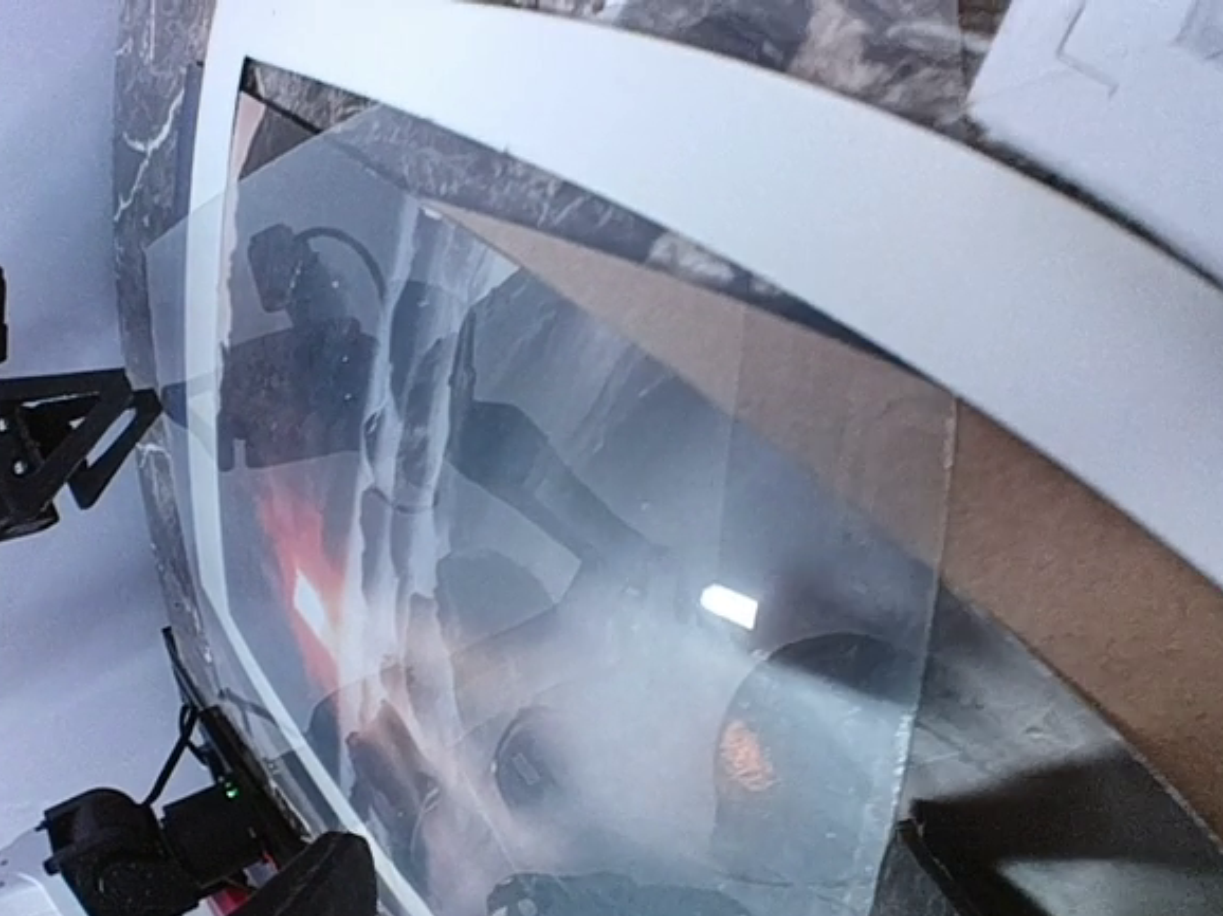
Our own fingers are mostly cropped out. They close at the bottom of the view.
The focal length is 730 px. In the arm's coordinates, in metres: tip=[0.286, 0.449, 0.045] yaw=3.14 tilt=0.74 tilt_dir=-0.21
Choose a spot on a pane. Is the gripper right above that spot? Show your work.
Pane: at (563, 529)
Where the gripper would land: (738, 787)
Offset right in the picture ≈ -0.039 m
Offset up in the picture ≈ 0.037 m
Picture right, in the arm's axes = (cos(yaw), sin(yaw)) = (cos(3.14), sin(3.14)) = (-1.000, 0.002)
Picture up, in the arm's axes = (-sin(yaw), cos(yaw)) = (-0.002, -1.000)
Move = offset right × picture right + offset up × picture up = -0.039 × (-1.000, 0.002) + 0.037 × (-0.002, -1.000) = (0.039, -0.037) m
Goal = tip + move = (0.286, 0.449) + (0.039, -0.037) = (0.325, 0.412) m
Distance to move = √(0.039² + (-0.037)²) = 0.054 m
Lined up (within 0.02 m)? 0.054 ≥ 0.02, so no
